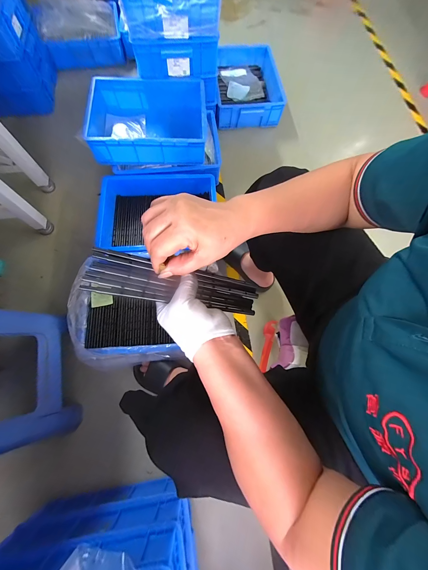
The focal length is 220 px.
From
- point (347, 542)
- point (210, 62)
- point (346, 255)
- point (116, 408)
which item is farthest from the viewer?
point (210, 62)

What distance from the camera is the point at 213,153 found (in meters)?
0.877

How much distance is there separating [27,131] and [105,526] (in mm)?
1525

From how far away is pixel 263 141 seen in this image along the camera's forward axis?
109.3cm

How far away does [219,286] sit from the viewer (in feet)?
1.050

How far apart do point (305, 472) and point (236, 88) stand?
1429 millimetres

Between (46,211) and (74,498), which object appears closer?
(74,498)

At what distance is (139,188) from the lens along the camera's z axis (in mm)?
853

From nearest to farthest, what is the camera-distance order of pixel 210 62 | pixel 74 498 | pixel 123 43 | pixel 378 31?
pixel 74 498
pixel 210 62
pixel 123 43
pixel 378 31

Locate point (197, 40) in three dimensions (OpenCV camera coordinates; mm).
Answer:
(-57, -852, 783)

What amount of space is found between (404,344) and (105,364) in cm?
69.2

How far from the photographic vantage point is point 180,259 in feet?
0.852

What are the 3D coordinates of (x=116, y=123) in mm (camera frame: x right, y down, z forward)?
(-397, -662, 917)

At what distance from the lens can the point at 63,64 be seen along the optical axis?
1100 millimetres

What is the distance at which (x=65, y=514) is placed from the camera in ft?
1.729

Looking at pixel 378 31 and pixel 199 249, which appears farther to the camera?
pixel 378 31

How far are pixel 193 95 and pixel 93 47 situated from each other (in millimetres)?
723

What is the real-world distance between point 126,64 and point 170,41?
0.634 meters

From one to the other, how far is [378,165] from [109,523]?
80.2 centimetres

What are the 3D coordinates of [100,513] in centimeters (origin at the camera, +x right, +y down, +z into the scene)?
(-25.6, 51.7, 50.7)

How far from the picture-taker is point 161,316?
27.9 cm

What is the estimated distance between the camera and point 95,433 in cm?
70.1

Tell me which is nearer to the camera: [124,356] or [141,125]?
[124,356]
